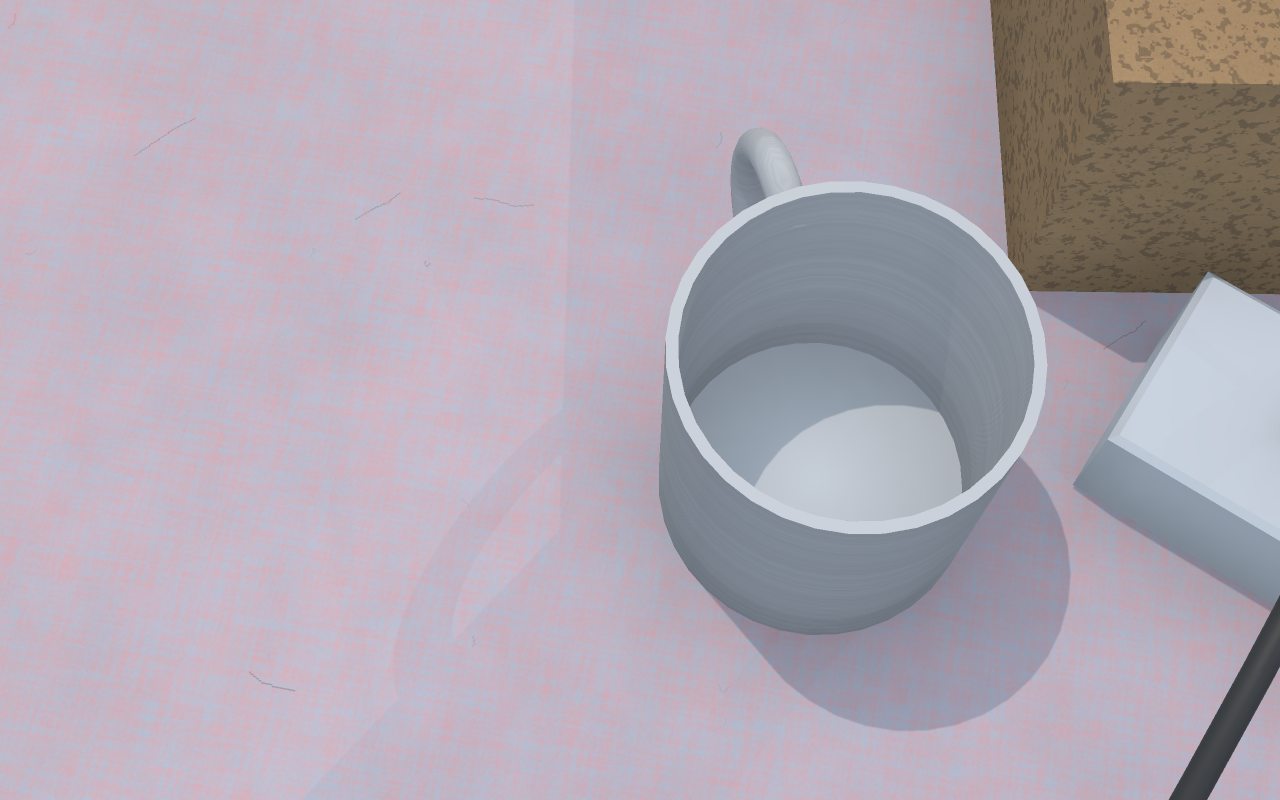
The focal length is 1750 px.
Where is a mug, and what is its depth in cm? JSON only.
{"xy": [839, 395], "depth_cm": 51.1}
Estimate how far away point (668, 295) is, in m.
0.527
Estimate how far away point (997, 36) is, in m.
0.552
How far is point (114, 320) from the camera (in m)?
0.523
